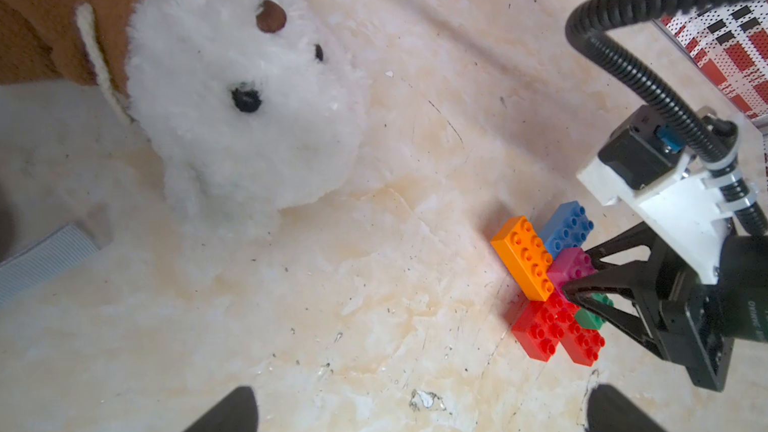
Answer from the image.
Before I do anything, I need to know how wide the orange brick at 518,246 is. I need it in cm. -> 3.5 cm.
